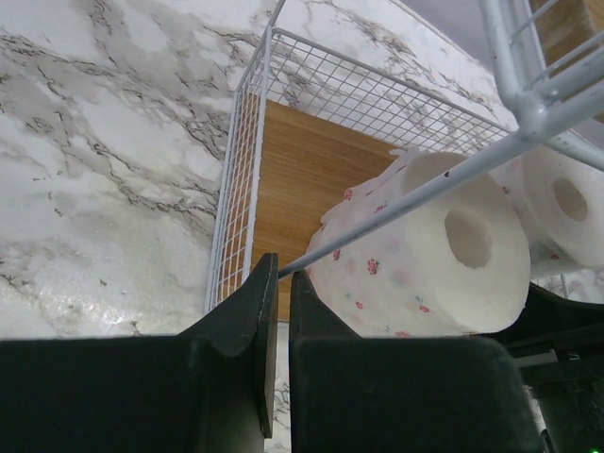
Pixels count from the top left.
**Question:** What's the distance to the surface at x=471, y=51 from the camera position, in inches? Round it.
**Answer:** 22 in.

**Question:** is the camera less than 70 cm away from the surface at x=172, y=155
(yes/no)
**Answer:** Yes

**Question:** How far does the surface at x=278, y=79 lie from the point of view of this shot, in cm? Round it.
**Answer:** It's roughly 36 cm from the lens.

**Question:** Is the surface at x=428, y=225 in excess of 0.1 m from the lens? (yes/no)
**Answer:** Yes

